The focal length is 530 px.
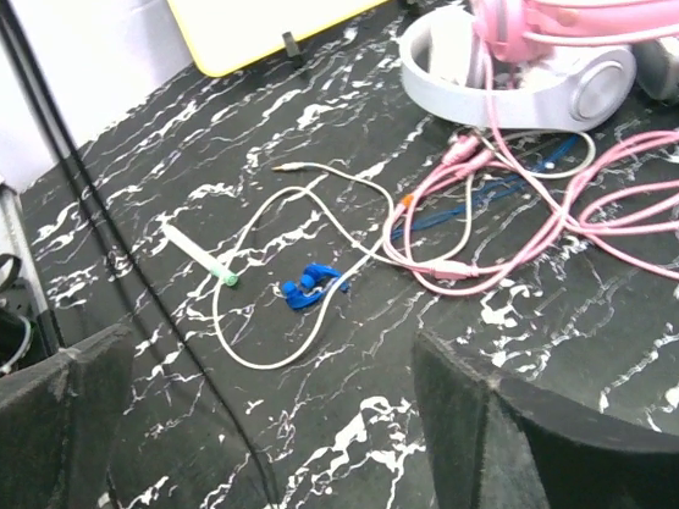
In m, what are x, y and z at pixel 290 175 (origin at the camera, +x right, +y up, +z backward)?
(-0.052, 0.082, -0.549)

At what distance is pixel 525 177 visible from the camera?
43.1 cm

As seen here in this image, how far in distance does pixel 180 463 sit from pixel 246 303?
0.476 feet

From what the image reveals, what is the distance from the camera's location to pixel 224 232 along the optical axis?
53.3 centimetres

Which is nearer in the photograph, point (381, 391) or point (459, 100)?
point (381, 391)

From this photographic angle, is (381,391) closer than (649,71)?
Yes

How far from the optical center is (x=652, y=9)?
325 millimetres

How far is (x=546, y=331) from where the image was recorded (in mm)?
378

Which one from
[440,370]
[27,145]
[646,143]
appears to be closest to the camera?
[440,370]

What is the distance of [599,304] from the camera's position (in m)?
0.377

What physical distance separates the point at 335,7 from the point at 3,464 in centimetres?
65.2

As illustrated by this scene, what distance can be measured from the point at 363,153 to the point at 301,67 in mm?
188

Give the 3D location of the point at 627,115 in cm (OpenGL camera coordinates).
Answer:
(23.7, 11.5, -46.1)

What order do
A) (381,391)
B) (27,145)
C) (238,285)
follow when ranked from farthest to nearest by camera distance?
(27,145) → (238,285) → (381,391)

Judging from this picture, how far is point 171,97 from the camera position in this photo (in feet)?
2.336

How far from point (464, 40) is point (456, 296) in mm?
223

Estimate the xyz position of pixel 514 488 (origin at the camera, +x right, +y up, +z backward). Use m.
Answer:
(0.026, -0.035, -0.080)

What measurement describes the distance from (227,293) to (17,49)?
0.449 meters

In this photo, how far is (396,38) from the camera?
624mm

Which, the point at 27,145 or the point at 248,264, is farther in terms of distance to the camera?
the point at 27,145

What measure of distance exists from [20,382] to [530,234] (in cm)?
39.3

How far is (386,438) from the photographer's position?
0.367 m

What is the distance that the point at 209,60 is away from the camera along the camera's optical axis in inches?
25.69
